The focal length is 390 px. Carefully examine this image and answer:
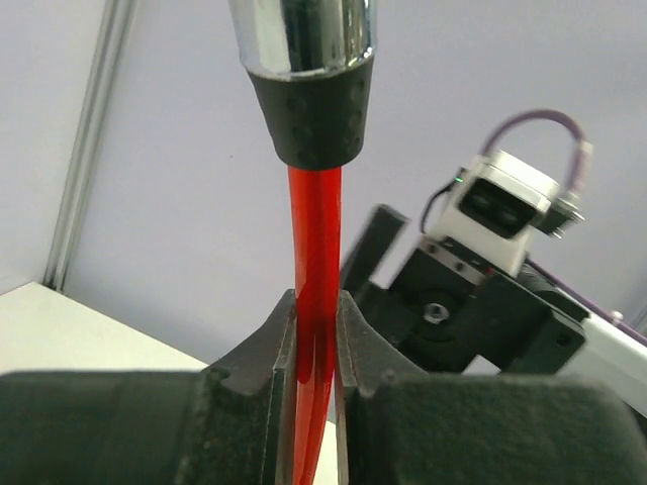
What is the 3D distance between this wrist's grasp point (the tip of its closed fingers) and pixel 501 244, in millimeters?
137

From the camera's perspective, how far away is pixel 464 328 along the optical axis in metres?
0.24

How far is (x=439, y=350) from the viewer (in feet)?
0.83

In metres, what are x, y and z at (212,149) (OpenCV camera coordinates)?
(-0.199, -0.174, 0.688)

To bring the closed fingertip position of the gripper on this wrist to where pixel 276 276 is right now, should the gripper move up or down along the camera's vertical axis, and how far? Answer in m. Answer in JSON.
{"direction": "down", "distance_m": 0.035}

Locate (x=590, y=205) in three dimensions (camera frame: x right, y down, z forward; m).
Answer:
(0.414, -0.066, 0.608)

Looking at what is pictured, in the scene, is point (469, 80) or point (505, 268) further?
point (469, 80)

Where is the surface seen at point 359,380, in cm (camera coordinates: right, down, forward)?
(0.6, 2.3, 6.8)

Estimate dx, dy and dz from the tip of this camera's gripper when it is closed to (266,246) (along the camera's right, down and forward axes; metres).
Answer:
(-0.108, -0.022, 0.582)

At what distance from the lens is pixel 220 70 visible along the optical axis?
64.3 centimetres

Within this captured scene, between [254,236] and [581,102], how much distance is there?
0.56m

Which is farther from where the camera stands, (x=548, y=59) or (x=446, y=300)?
(x=548, y=59)

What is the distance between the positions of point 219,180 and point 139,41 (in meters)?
0.26

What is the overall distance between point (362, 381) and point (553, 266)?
685mm

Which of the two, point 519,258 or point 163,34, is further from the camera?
point 163,34

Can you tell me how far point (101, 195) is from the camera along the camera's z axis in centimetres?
74.1

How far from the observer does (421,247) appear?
0.805 ft

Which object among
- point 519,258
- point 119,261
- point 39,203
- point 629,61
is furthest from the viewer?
point 119,261

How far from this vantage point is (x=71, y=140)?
67.9 centimetres

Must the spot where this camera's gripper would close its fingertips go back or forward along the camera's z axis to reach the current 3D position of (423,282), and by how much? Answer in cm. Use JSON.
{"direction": "forward", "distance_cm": 10.0}

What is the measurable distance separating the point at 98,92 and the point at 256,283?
43.0 centimetres

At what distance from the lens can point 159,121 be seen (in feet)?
2.25

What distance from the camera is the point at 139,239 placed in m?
0.76

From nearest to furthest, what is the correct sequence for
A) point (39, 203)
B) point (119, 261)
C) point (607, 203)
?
point (607, 203)
point (39, 203)
point (119, 261)

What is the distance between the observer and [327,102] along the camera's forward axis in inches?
2.82

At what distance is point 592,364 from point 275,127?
0.28 meters

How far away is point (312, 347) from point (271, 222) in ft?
2.00
